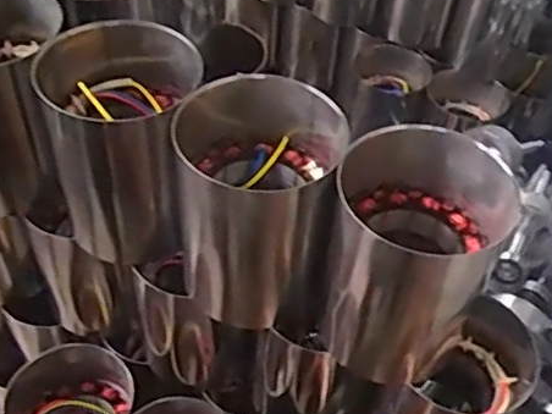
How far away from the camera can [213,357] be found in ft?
2.49

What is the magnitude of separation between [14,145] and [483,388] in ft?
1.50

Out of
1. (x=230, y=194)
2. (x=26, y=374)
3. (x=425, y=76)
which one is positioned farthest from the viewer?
(x=425, y=76)

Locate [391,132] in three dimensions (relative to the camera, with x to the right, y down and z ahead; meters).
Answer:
(0.082, -0.052, 0.507)

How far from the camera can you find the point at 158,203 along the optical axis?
2.005ft

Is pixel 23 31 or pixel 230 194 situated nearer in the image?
pixel 230 194

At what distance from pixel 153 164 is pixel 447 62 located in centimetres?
65.2

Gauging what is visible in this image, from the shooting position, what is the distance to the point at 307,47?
1261 mm

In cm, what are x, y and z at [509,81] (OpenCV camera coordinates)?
(36.9, -19.8, 113.1)

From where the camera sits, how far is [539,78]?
114.1 cm

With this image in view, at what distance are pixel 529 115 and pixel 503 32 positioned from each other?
13.8cm

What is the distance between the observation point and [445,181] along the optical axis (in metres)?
0.54

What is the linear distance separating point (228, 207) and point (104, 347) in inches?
11.44

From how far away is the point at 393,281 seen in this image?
50.3 centimetres

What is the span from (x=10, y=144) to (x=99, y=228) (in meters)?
0.10

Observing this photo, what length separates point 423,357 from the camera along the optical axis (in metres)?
0.57

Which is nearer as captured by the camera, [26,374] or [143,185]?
[143,185]

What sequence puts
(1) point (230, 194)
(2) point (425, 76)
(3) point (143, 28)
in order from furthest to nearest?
1. (2) point (425, 76)
2. (3) point (143, 28)
3. (1) point (230, 194)

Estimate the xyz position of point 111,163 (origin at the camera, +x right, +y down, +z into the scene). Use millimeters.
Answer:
(-125, -33, 558)

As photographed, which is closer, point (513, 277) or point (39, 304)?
point (513, 277)

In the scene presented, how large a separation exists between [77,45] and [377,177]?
0.26 meters

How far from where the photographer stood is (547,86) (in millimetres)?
1146

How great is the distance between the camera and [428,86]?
108.8 cm
